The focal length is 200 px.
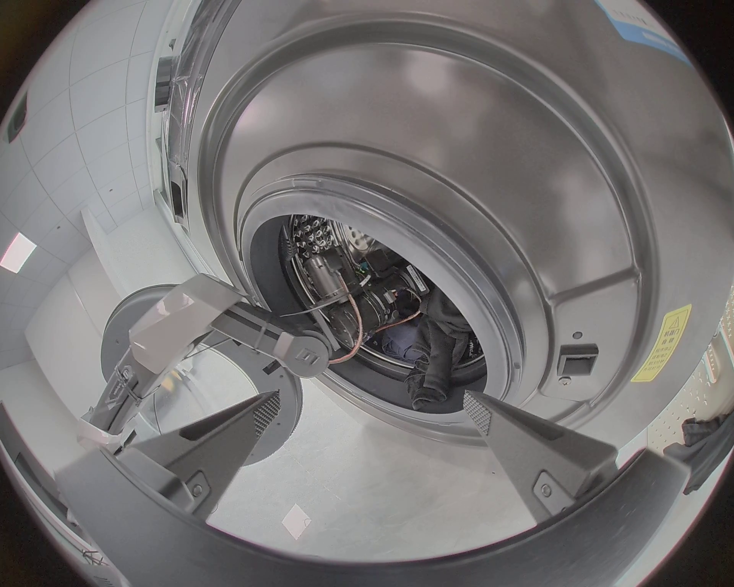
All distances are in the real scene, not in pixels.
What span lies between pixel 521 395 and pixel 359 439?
0.602m

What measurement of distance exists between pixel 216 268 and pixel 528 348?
408mm

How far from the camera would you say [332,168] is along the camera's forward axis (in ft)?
0.263

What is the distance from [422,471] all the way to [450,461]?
78mm

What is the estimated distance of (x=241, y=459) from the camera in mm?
59

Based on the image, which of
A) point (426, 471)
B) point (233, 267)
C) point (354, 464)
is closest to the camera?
point (233, 267)

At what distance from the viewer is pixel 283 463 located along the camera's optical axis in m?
0.555

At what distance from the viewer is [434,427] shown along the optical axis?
0.271 m

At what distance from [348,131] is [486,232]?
6.6cm

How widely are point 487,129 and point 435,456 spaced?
600 mm

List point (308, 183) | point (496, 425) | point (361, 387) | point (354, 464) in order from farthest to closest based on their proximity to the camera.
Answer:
point (354, 464) > point (361, 387) > point (308, 183) > point (496, 425)

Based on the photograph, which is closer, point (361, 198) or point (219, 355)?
point (361, 198)

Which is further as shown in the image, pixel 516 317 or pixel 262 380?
pixel 262 380

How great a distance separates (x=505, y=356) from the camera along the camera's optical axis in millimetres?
89

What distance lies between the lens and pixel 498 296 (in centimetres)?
7.7

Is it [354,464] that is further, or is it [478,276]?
[354,464]

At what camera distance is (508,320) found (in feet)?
0.262

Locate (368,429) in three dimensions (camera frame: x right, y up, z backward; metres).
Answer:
(0.003, -0.434, -0.554)

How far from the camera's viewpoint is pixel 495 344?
8.9cm

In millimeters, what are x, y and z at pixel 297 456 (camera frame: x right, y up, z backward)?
(-253, -590, -568)

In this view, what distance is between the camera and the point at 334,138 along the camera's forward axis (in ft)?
0.227

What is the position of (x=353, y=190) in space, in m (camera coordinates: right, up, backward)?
(-0.006, 0.043, -0.079)

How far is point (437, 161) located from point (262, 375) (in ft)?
1.287
